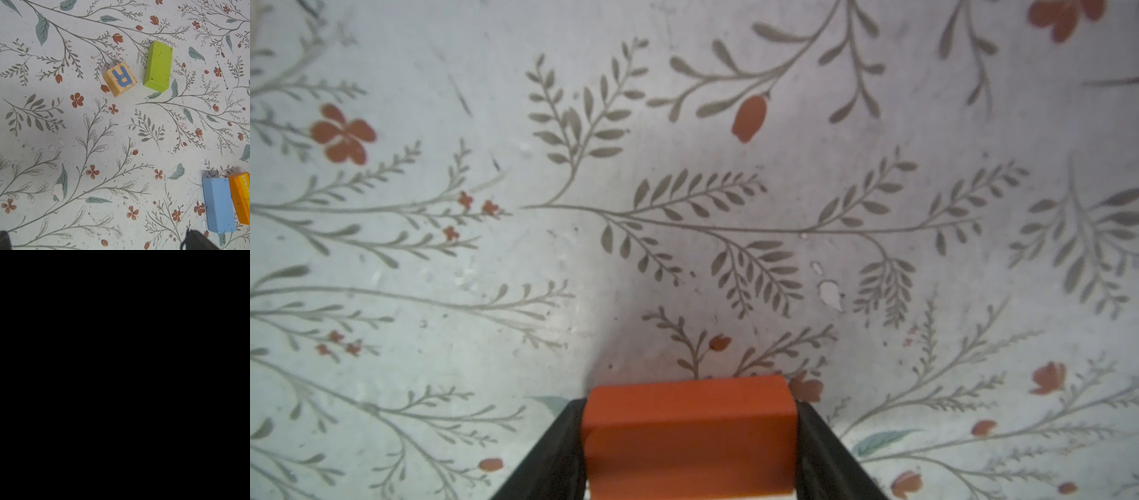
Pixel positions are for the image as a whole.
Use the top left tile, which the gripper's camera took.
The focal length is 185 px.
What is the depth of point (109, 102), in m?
0.230
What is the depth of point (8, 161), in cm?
18.4
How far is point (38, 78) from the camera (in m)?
0.210
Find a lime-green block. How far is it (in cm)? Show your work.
Location: (157, 66)
Opposite edges: (155, 90), (162, 43)
Apparent size = sqrt((162 - 155)^2 + (90 - 43)^2) = 48 px
True size ≈ 6.5 cm
Depth = focal length * true size / apparent size = 185 * 6.5 / 48 = 25.1 cm
